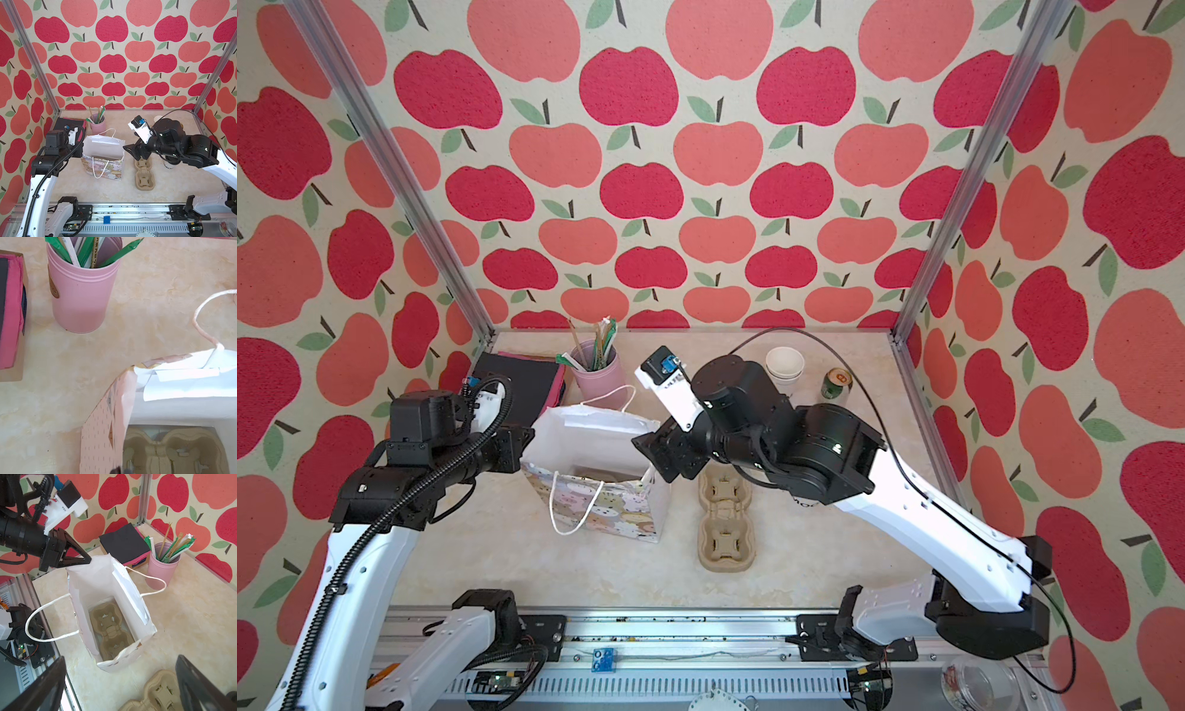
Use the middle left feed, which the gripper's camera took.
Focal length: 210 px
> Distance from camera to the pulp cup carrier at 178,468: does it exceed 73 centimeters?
No.
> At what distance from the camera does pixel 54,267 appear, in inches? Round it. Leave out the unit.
11
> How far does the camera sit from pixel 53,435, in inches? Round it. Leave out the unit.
13
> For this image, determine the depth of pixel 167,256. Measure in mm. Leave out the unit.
557
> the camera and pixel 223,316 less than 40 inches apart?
Yes.
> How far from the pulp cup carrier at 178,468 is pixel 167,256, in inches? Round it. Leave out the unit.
19
